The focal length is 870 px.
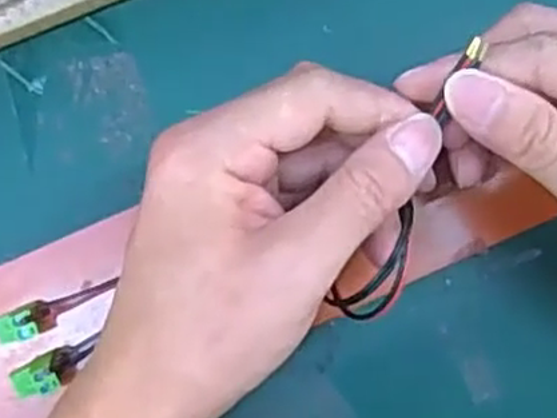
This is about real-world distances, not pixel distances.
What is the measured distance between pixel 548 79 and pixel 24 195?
215 millimetres

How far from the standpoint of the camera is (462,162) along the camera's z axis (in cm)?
30.3

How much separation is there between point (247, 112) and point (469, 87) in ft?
0.233

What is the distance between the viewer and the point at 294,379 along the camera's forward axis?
1.197ft

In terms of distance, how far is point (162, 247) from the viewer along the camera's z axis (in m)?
0.273

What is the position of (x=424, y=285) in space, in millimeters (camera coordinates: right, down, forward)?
(60, 31, 363)

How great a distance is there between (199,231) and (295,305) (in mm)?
36

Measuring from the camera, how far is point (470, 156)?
302 millimetres

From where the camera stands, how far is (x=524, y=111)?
0.892 feet

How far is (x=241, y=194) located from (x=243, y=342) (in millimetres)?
45

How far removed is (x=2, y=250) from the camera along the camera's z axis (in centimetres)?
36.5

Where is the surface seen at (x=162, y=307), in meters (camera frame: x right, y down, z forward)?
(-0.036, 0.030, 0.272)

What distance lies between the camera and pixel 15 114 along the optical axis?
1.190 ft

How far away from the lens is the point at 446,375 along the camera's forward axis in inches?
14.18

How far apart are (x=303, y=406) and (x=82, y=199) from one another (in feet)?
0.407

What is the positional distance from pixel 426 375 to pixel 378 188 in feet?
0.378

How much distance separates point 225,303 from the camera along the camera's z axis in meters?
0.265

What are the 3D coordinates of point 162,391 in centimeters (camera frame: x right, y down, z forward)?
(-3.6, 5.5, 27.5)
